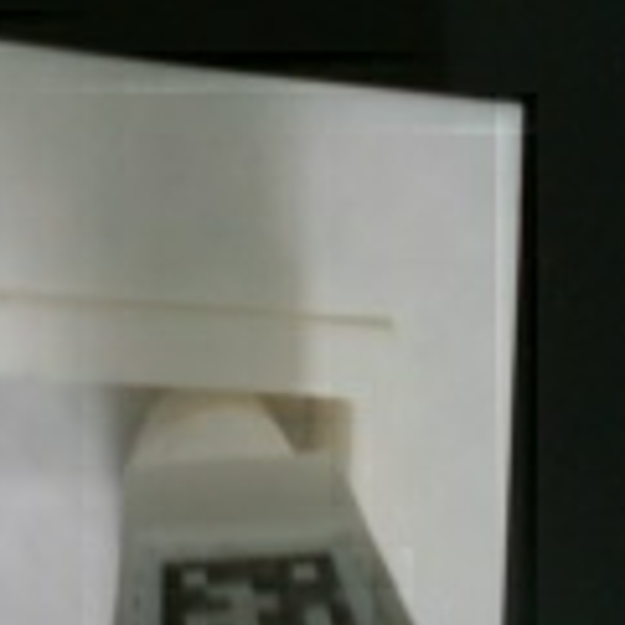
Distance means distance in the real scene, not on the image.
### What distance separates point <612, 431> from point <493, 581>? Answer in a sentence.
The vector from point <612, 431> to point <493, 581> has a length of 48 mm.

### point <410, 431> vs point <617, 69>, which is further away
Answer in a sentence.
In terms of distance to the camera, between point <410, 431> and point <617, 69> the larger belongs to point <617, 69>.

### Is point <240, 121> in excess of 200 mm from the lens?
no

